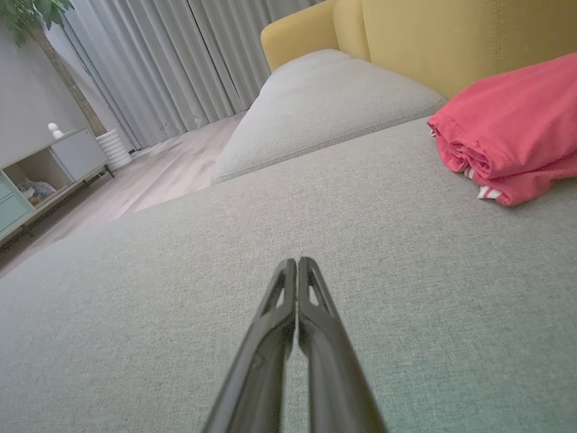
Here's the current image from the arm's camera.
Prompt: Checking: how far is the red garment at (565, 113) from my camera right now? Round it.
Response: 8 inches.

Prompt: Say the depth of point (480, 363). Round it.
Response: 6 inches.

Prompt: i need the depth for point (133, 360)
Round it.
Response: 8 inches.

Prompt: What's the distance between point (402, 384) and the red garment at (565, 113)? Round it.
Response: 8 inches.

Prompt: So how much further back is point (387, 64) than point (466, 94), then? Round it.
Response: 34 inches.

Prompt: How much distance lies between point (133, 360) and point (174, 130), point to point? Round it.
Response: 157 inches.

